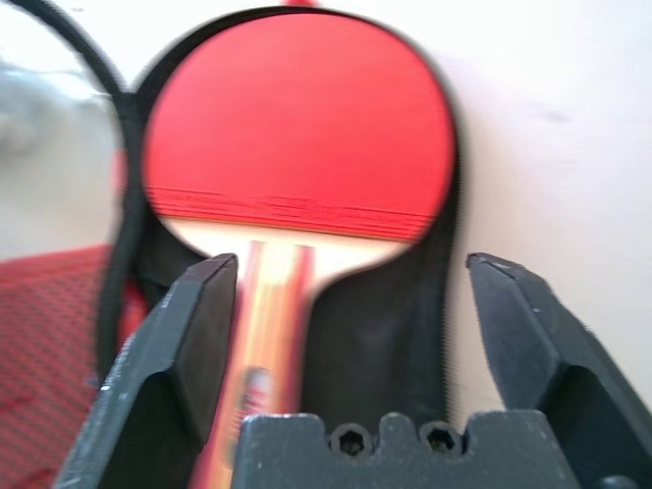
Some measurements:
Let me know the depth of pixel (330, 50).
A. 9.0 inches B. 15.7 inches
A. 9.0 inches
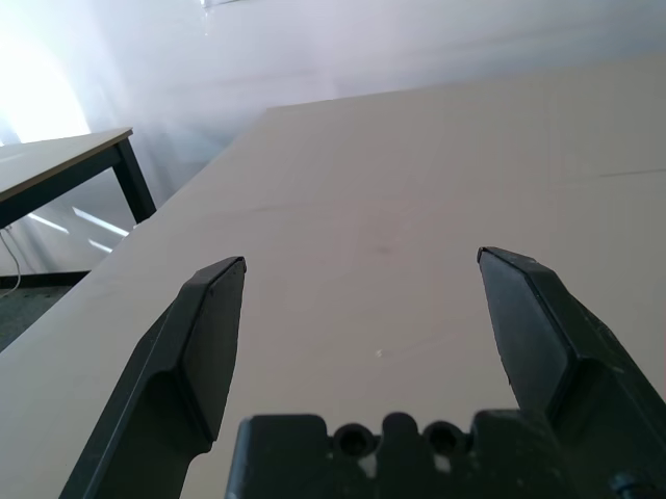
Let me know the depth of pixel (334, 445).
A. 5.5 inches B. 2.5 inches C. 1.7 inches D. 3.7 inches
B. 2.5 inches
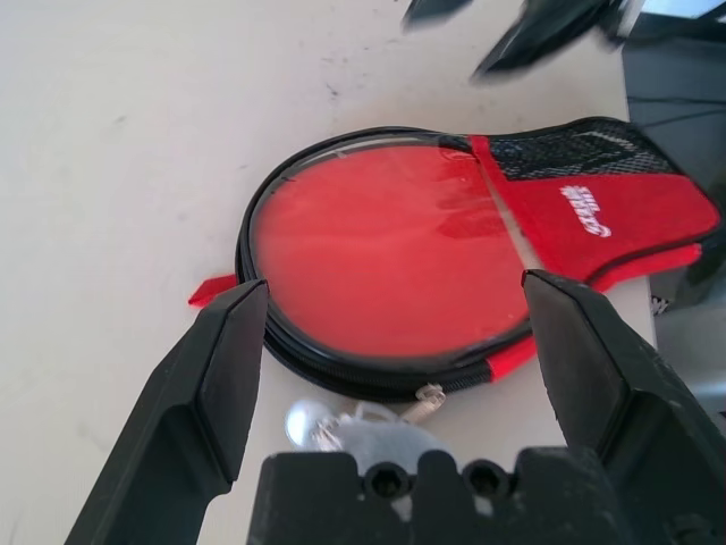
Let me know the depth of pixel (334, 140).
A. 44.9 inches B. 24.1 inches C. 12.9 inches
C. 12.9 inches
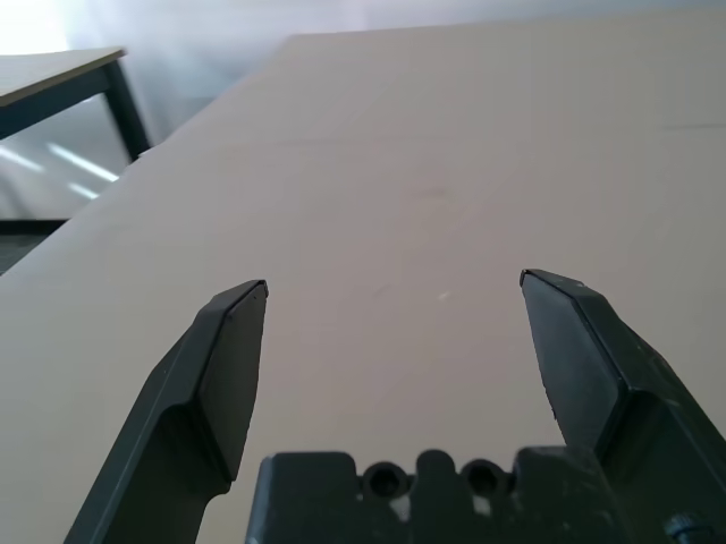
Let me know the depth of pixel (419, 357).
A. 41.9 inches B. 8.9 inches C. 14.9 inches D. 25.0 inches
B. 8.9 inches
